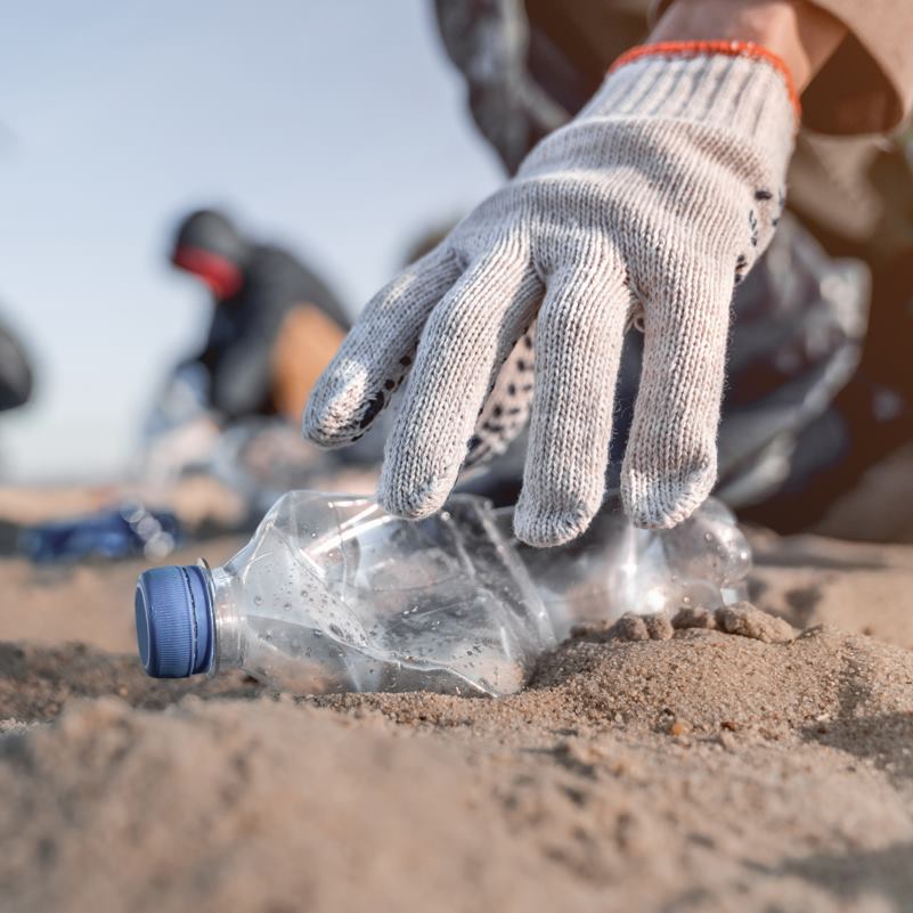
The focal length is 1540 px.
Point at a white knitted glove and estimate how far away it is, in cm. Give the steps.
Location: (581, 292)
Endpoints: (400, 514), (780, 63)
Apparent size = √((780 − 400)² + (514 − 63)²) = 590 px
True size ≈ 16.5 cm
Depth = focal length × true size / apparent size = 1540 × 16.5 / 590 = 43.1 cm
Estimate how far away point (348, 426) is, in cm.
42.9
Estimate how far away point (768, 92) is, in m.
0.473
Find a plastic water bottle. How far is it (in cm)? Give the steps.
Location: (418, 596)
Endpoints: (136, 619), (747, 564)
Apparent size = √((747 − 136)² + (619 − 564)²) = 613 px
True size ≈ 19.0 cm
Depth = focal length × true size / apparent size = 1540 × 19.0 / 613 = 47.7 cm
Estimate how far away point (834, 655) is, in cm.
41.7
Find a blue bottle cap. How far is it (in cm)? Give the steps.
Location: (174, 621)
Endpoints: (171, 567), (178, 677)
Apparent size = √((178 − 171)² + (677 − 567)²) = 110 px
True size ≈ 3.0 cm
Depth = focal length × true size / apparent size = 1540 × 3.0 / 110 = 42.0 cm
